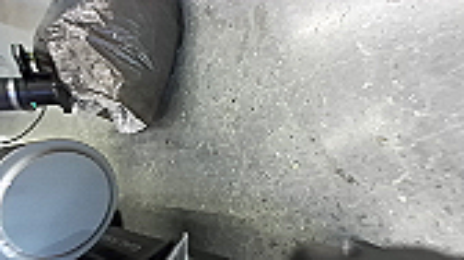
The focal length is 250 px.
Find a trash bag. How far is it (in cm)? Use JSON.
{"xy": [106, 40], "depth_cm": 41.7}
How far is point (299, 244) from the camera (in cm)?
37.6
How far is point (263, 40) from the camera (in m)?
0.422
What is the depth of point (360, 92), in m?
0.333
